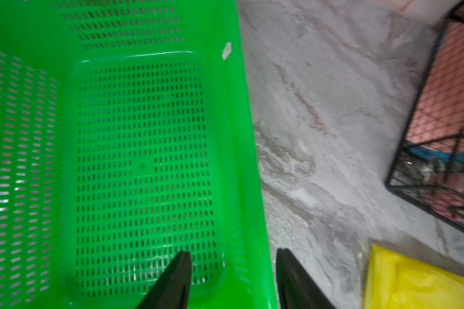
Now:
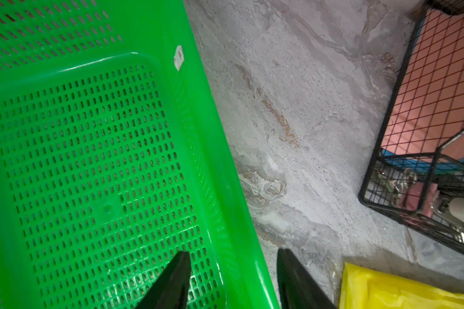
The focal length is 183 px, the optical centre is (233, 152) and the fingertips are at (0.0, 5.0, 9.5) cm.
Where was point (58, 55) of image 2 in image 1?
[136, 44]
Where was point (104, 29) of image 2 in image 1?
[173, 30]
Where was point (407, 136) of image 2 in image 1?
[429, 128]
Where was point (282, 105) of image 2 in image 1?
[312, 98]
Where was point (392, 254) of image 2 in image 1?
[421, 243]
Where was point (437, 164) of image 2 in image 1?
[461, 148]
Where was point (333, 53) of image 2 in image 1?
[359, 57]
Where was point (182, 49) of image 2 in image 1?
[230, 44]
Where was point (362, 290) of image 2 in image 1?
[390, 271]
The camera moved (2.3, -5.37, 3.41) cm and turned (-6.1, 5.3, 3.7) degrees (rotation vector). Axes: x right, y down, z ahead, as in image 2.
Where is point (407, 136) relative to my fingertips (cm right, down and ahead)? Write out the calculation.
Match in image 1: (429, 128)
Lens distortion: small
With the camera's turn undone = (429, 128) rotated by (6.1, -5.3, -3.7) degrees = (397, 99)
Disparity in y = 99 - 136 = -37 px
Pixels from centre = 99 - 152 = -53 px
Depth = (focal length · move down - pixels from centre · move ahead) / disparity = (183 · (-5.37) - (-53) · 3.41) / (-37) = (-982.71 - (-180.73)) / (-37) = -801.98 / (-37) = 21.7 cm
Right of the camera = (x - centre x) · depth / focal length = (407 - 233) · 21.7 / 183 = 20.6 cm
Down from the camera = (y - centre y) · depth / focal length = (136 - 152) · 21.7 / 183 = -1.9 cm
Offset = (right, down, depth) - fingertips = (20.6, -1.9, 21.7) - (0.0, 5.0, 9.5) = (20.6, -6.9, 12.2) cm
Would closing now pinch that exact spot? no
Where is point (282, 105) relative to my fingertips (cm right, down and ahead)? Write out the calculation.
Match in image 1: (312, 98)
Lens distortion: small
With the camera's turn undone = (312, 98) rotated by (6.1, -5.3, -3.7) degrees = (291, 74)
Disparity in y = 74 - 105 = -31 px
Pixels from centre = 74 - 152 = -78 px
Depth = (focal length · move down - pixels from centre · move ahead) / disparity = (183 · (-5.37) - (-78) · 3.41) / (-31) = (-982.71 - (-265.98)) / (-31) = -716.73 / (-31) = 23.1 cm
Right of the camera ≈ 6.2 cm
Down from the camera ≈ -5.6 cm
Offset = (right, down, depth) - fingertips = (6.2, -5.6, 23.1) - (0.0, 5.0, 9.5) = (6.2, -10.6, 13.6) cm
Would closing now pinch that exact spot? no
